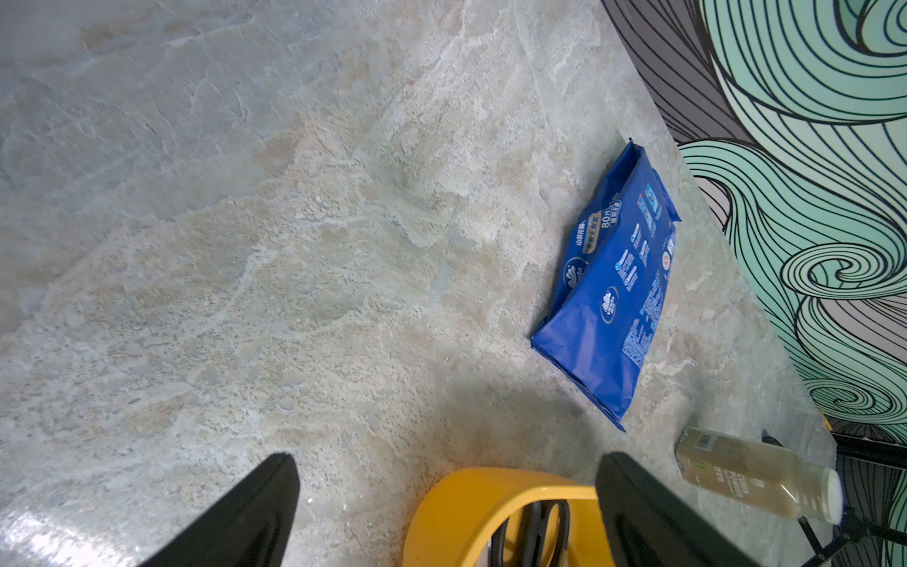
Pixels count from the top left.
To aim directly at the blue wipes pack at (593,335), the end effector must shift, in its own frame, down.
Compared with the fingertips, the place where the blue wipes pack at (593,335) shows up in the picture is higher.
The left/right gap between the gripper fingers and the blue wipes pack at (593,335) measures 0.113 m right.
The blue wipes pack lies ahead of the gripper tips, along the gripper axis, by 0.141 m.
